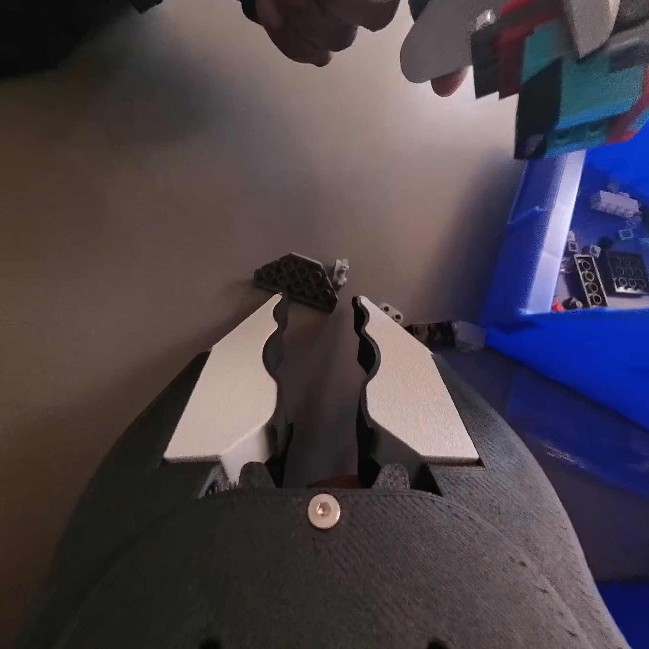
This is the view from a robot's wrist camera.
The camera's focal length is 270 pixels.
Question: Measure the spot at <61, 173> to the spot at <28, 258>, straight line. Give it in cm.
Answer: Approx. 5.1cm

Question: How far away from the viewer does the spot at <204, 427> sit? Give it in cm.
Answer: Approx. 6.9cm

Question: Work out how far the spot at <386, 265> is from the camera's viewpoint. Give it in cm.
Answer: Approx. 17.0cm

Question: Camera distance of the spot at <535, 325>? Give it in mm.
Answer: Approx. 118mm

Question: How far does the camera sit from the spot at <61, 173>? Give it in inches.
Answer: Approx. 5.9in

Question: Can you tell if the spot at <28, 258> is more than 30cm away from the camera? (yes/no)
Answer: No

